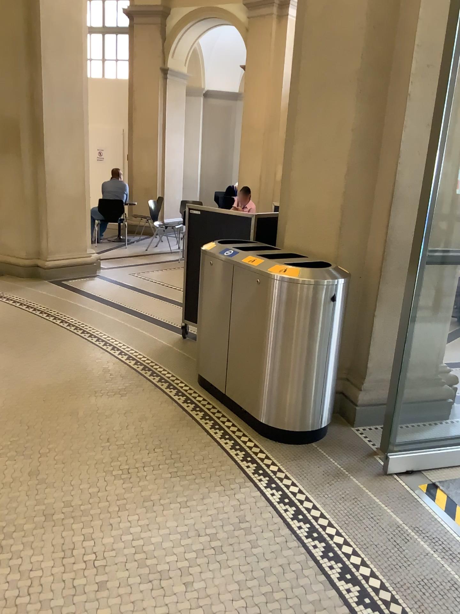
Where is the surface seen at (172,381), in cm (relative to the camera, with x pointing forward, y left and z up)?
(365, 42, -54)

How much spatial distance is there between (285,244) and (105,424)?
1.68m

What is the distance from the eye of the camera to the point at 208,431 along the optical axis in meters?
3.01

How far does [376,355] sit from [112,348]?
2.16 metres

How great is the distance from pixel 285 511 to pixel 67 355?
2338 mm

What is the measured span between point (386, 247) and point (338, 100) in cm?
93

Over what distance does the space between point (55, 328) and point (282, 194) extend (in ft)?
7.92

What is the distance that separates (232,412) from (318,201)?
1458 millimetres

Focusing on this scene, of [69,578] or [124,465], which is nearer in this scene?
[69,578]

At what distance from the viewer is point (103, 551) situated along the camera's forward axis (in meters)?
2.06

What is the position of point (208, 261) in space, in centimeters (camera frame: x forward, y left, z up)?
(331, 15, 28)

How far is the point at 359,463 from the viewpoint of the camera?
110 inches

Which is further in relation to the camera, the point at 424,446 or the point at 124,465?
the point at 424,446

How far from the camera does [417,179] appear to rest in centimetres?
255

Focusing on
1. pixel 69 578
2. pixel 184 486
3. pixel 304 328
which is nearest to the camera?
pixel 69 578

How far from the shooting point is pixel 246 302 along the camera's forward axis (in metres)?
2.96

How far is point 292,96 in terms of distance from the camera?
3305 mm

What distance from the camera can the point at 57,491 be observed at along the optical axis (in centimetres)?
240

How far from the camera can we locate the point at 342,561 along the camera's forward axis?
208 cm

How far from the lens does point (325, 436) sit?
119 inches

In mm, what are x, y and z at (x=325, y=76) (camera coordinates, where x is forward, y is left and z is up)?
(3135, -583, 1402)

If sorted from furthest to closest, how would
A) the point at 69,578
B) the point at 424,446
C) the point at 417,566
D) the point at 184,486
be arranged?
1. the point at 424,446
2. the point at 184,486
3. the point at 417,566
4. the point at 69,578

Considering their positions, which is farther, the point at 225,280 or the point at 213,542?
the point at 225,280
